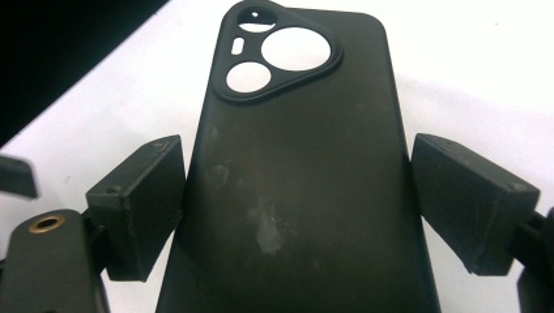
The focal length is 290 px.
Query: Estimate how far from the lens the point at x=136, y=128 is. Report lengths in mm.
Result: 302 mm
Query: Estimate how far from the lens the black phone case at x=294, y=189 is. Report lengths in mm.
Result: 87 mm
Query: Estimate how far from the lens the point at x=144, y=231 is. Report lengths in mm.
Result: 69 mm
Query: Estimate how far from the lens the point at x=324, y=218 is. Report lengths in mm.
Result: 82 mm
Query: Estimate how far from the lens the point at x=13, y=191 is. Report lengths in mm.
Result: 169 mm
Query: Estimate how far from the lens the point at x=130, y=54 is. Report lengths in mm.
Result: 394 mm
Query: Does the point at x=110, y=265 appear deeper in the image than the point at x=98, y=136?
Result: No
